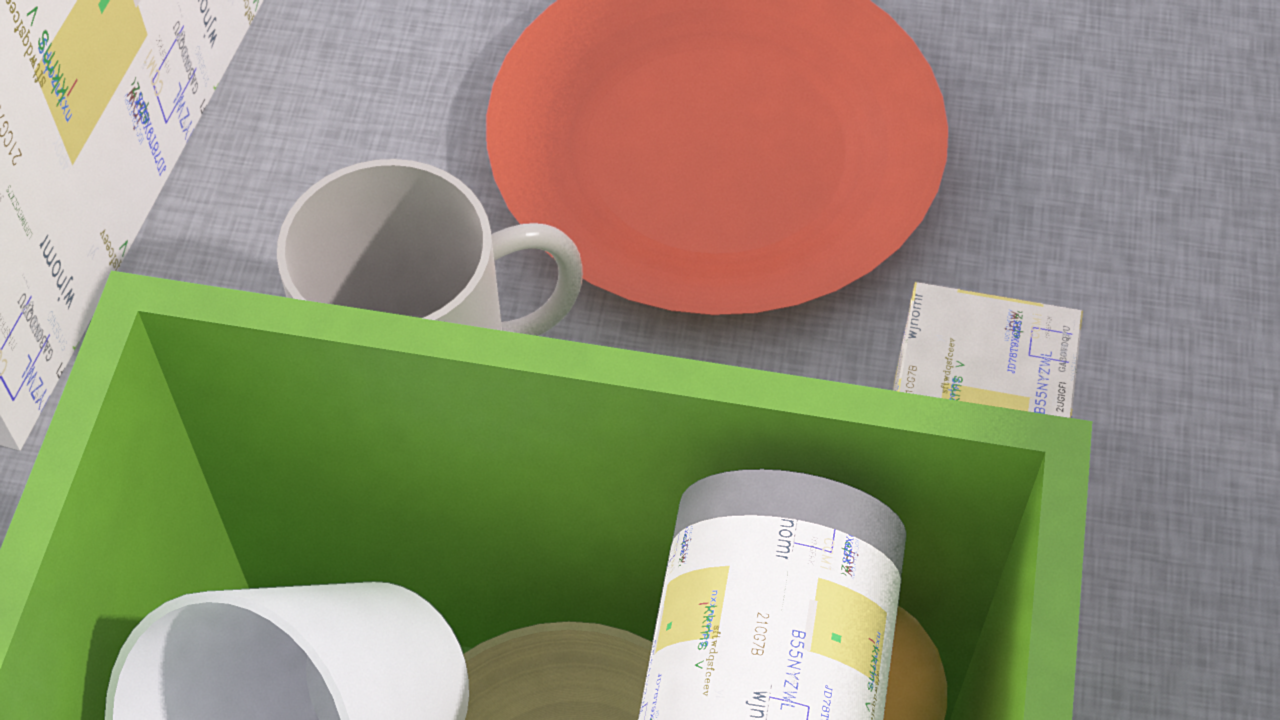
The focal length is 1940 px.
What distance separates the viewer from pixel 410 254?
2.651 feet

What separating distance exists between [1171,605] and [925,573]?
18.3 centimetres

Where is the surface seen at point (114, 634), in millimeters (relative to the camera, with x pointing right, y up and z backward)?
(-166, -87, -612)

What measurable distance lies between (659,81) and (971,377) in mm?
248

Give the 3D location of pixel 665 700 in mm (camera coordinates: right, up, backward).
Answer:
(7, -96, -546)

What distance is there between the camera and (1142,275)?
2.828 ft

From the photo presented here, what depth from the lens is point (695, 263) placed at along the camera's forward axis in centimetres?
85.7

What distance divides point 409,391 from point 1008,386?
25.9 centimetres

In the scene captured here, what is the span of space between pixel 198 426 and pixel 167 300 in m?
0.07

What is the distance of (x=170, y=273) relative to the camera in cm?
86.3

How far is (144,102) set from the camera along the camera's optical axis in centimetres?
84.8

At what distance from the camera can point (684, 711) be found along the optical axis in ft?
1.77

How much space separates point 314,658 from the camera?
1.798 ft

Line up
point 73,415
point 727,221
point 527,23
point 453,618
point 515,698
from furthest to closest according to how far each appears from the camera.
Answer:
point 527,23
point 727,221
point 453,618
point 515,698
point 73,415

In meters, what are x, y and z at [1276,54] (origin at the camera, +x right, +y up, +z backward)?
(0.305, 0.146, -0.930)

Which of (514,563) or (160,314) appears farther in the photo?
(514,563)

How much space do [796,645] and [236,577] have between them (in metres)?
0.28

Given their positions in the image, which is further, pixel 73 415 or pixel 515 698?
pixel 515 698

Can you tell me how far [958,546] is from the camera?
2.036 feet

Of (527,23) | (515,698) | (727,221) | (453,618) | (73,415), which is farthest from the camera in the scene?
(527,23)

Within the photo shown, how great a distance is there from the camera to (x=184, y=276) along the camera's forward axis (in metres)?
0.86

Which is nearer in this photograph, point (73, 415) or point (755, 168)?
point (73, 415)

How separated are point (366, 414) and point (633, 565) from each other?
0.380ft
